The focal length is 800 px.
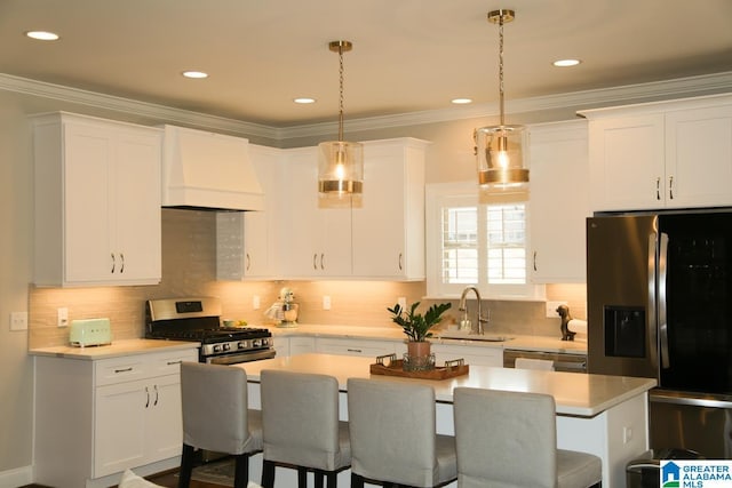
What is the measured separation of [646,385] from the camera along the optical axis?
3777 millimetres

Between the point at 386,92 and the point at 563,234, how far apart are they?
1626 mm

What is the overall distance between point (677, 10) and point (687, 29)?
1.19ft

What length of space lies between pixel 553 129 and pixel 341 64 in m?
1.77

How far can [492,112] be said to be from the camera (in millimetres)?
6297

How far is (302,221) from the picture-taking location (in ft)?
22.8

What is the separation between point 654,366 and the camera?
188 inches

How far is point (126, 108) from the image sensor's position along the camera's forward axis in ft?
19.8

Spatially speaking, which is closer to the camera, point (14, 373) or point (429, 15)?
point (429, 15)

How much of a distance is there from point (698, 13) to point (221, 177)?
3605 millimetres

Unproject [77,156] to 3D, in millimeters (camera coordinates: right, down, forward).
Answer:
(-1919, -585, 5328)

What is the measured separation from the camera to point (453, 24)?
4.18 m

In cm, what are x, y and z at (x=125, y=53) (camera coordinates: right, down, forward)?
(-141, -111, 468)

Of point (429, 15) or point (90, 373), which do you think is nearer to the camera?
point (429, 15)

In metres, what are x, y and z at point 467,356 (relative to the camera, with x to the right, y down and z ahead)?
(0.73, 0.81, 5.76)

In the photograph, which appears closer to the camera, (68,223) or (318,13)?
(318,13)

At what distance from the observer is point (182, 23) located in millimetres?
4113

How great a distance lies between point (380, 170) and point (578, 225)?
5.63ft

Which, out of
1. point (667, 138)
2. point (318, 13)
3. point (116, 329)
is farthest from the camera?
point (116, 329)

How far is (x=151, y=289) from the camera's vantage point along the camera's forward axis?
623cm

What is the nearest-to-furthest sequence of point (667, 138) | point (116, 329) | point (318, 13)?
point (318, 13), point (667, 138), point (116, 329)

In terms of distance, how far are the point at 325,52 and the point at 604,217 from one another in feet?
6.56

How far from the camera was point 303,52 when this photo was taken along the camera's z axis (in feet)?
15.4
